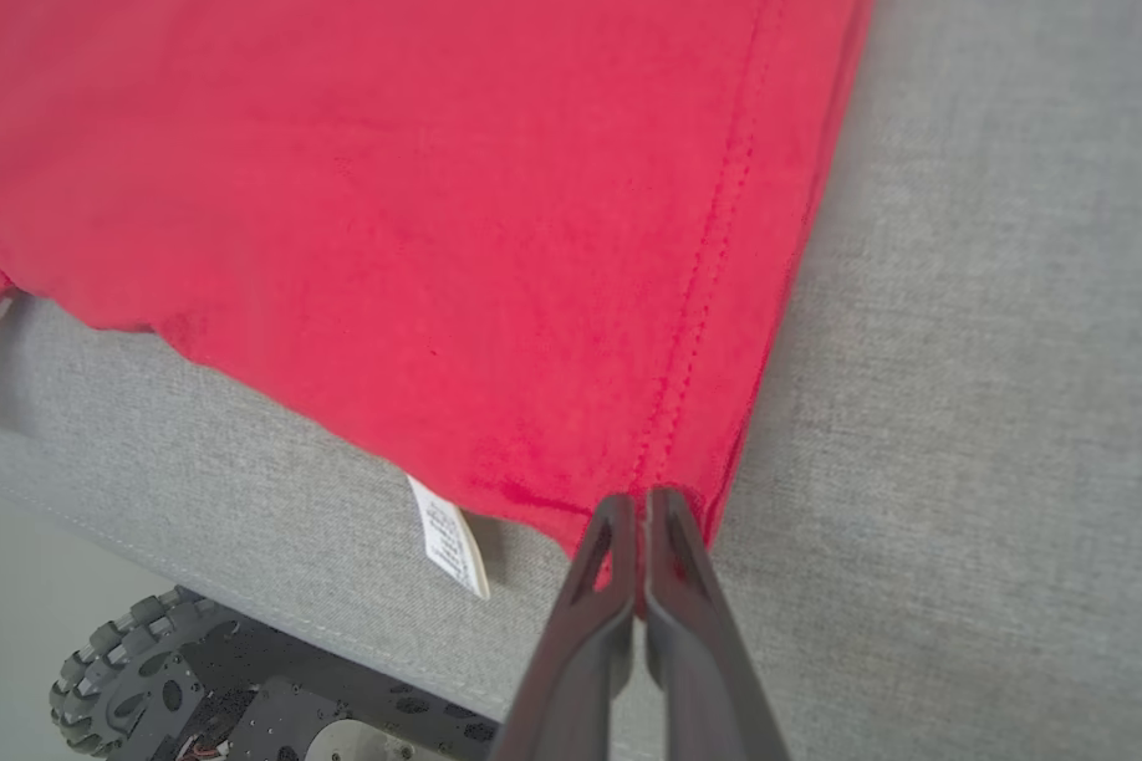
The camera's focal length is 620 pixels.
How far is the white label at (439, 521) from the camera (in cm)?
15.0
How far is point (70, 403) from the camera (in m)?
0.204
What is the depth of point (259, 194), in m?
0.153
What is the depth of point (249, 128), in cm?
15.4
